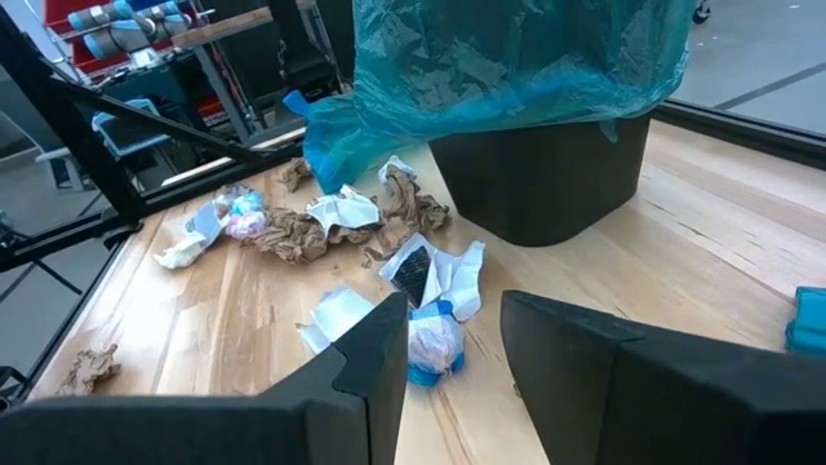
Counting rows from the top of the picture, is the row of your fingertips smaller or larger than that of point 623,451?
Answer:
smaller
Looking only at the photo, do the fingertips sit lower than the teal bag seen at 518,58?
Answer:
yes
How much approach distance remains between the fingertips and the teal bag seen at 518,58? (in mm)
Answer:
approx. 177 mm
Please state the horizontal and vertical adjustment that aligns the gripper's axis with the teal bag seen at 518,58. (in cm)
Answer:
right: 5.1 cm, up: 6.7 cm
